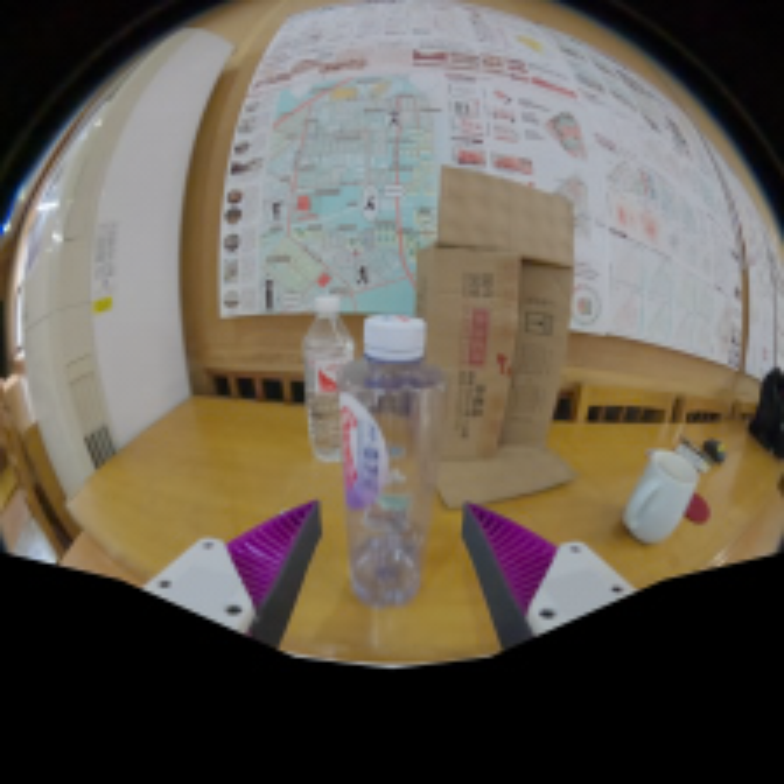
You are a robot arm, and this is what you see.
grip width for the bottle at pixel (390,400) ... 5.2 cm
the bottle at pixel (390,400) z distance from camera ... 14.9 cm
